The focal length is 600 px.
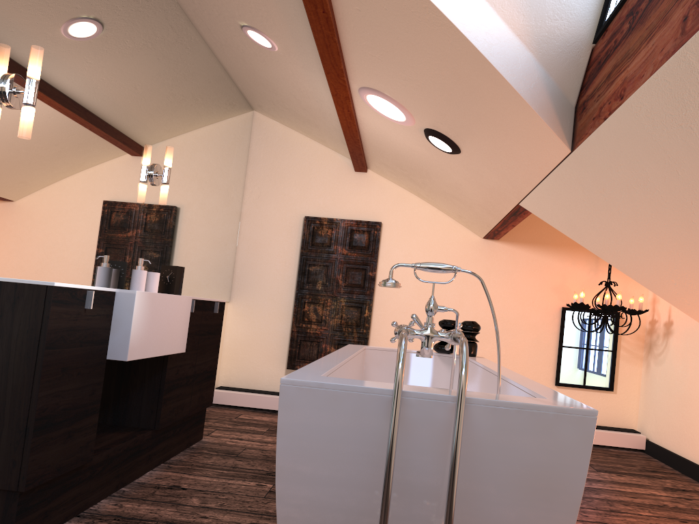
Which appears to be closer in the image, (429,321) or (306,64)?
(429,321)

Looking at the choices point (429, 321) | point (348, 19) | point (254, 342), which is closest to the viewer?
point (429, 321)

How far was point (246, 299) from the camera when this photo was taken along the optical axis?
5101 mm

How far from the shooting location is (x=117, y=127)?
2.91 meters

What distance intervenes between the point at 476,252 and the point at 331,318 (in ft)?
4.30

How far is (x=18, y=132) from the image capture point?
219 cm

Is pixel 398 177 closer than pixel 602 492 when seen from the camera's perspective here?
No

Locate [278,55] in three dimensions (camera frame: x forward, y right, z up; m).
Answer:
(3.49, -0.41, 1.33)

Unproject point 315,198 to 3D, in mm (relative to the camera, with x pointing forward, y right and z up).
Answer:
(5123, -286, 740)

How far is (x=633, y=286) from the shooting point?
4844 millimetres

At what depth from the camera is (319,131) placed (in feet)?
15.6

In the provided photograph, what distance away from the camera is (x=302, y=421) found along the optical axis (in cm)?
158

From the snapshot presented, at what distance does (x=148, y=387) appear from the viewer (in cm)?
289

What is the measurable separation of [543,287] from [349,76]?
2588 millimetres

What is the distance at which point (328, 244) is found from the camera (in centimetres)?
501

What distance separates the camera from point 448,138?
3194 mm

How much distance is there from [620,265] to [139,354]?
2044 millimetres

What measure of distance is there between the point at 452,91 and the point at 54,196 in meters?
1.71

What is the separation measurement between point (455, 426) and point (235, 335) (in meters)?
3.80

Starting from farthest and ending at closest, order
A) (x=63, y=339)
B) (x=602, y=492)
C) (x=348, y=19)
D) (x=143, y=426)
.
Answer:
(x=602, y=492), (x=143, y=426), (x=348, y=19), (x=63, y=339)

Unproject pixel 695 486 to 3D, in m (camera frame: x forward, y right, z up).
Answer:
(3.63, 2.08, -1.20)

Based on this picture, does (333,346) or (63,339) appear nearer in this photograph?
(63,339)

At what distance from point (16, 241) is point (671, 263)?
2393 mm
